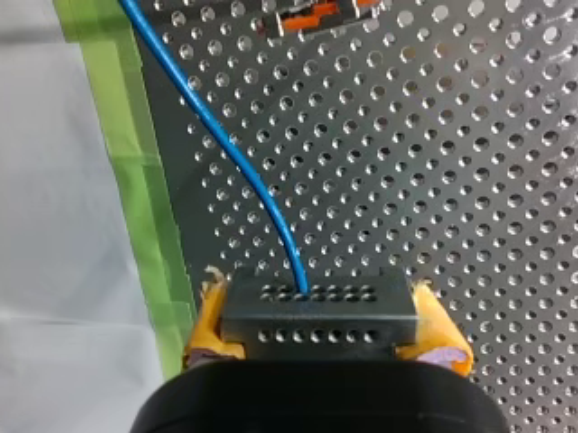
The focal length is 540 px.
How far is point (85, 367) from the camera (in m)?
0.514
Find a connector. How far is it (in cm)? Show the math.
Pixel: (318, 305)
Edge pixels: (223, 313), (414, 315)
Size in pixels = √((414 − 223)² + (315 − 313)²) = 191 px
Actual size ≈ 4.2 cm
Distance from the camera = focal length × actual size / size in pixels = 540 × 4.2 / 191 = 11.9 cm
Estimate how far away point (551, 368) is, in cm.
40.6
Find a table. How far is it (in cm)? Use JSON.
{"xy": [512, 181], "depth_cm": 34.9}
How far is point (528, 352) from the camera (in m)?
0.404
